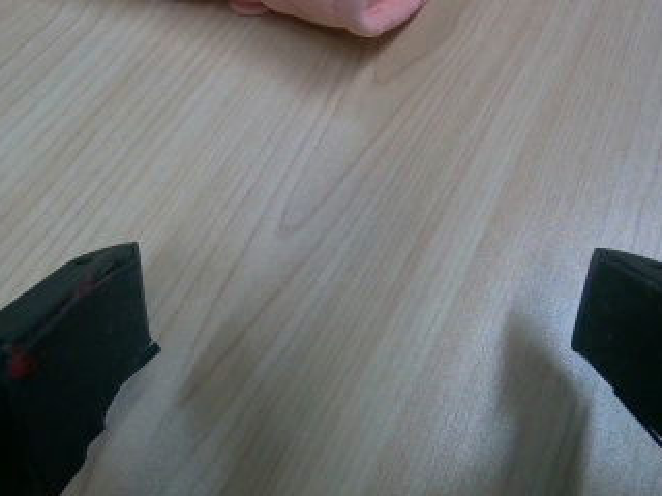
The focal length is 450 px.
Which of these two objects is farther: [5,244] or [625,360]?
[5,244]

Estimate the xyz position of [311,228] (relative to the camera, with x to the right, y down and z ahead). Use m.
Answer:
(-0.005, -0.005, 0.122)

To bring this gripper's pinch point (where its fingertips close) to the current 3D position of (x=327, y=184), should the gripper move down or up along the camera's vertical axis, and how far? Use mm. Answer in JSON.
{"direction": "up", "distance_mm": 25}

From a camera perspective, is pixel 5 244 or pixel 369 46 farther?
pixel 369 46

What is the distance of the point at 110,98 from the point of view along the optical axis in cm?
14.9

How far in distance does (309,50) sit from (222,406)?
0.380 feet

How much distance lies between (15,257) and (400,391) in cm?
11.2

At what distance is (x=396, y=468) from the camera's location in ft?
0.316

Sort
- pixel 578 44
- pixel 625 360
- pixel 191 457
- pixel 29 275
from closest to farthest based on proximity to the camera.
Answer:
1. pixel 625 360
2. pixel 191 457
3. pixel 29 275
4. pixel 578 44

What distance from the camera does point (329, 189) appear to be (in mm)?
127

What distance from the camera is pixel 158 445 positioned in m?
0.101

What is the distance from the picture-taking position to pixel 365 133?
135 mm

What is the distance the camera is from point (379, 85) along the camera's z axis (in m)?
0.143

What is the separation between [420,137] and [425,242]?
3.5cm

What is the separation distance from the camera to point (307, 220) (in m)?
0.124

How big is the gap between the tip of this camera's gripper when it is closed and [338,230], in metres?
0.015

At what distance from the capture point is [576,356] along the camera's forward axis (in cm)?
10.4

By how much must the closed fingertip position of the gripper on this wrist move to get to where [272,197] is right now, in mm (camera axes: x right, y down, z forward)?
(-23, -22, 14)

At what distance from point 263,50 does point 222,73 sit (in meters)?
0.017

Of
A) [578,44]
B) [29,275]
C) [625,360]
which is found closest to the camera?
[625,360]

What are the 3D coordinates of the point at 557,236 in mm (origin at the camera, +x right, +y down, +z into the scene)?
(58, -3, 117)

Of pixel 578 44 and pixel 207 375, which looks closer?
pixel 207 375

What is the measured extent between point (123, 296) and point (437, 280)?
2.86 inches

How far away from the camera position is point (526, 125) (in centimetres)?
13.3

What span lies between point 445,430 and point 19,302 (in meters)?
0.085

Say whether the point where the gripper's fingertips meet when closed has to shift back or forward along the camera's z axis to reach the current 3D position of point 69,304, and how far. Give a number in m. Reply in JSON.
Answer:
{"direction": "back", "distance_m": 0.048}

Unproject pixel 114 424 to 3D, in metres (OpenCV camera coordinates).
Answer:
(-0.051, 0.042, 0.103)
